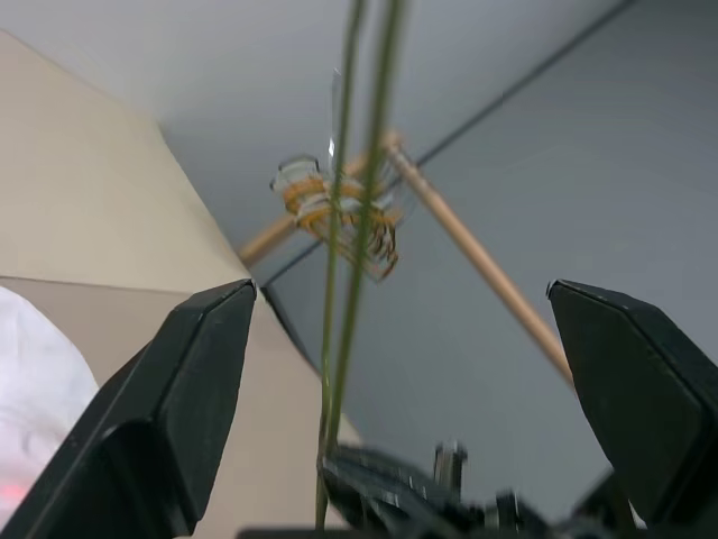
### Which one's further back, pixel (599,311) or pixel (82,288)?
A: pixel (82,288) B: pixel (599,311)
A

### Which one's further back, pixel (17,429) or pixel (168,411)?
A: pixel (168,411) B: pixel (17,429)
B

### Which one's further back, pixel (149,137) or pixel (220,357)?
A: pixel (220,357) B: pixel (149,137)
B

